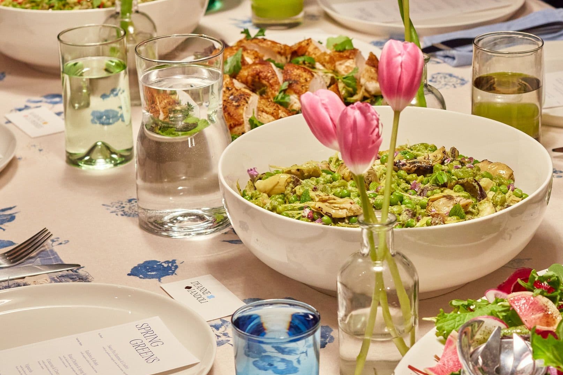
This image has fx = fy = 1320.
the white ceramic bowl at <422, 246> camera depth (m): 1.20
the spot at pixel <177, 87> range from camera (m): 1.41
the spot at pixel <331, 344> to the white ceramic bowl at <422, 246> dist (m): 0.13
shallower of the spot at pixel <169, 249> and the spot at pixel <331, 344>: spot at pixel <331, 344>
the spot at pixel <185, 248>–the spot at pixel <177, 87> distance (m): 0.17
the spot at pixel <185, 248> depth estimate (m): 1.43
